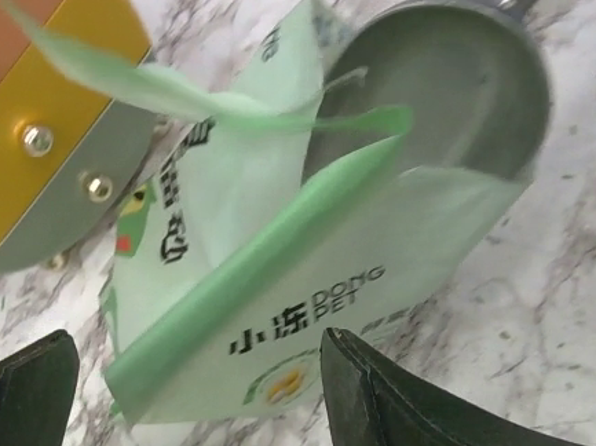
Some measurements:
gripper tip distance to the metal scoop (cm) ... 14.3
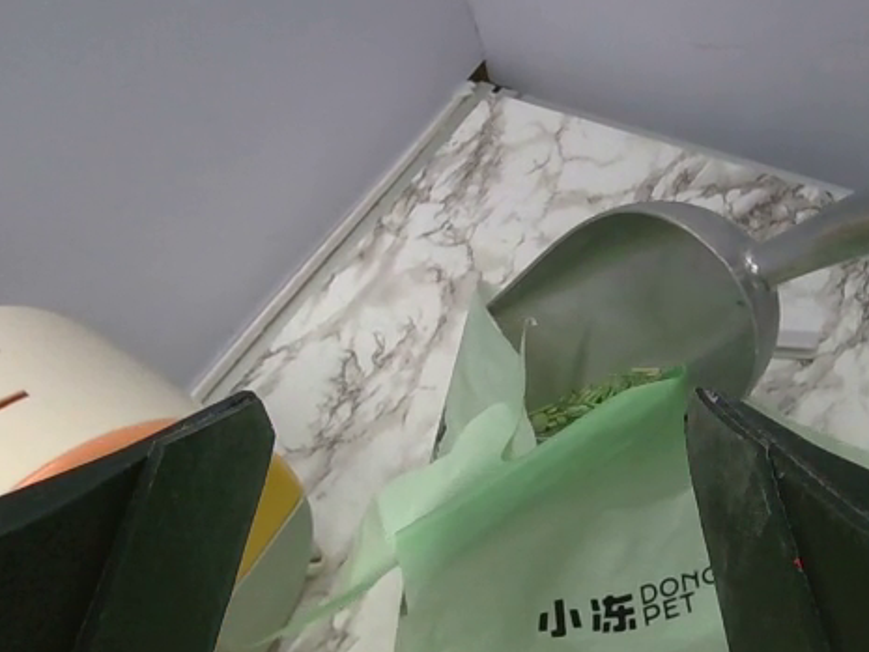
gripper tip distance to the bag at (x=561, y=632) (cm) ... 13.1
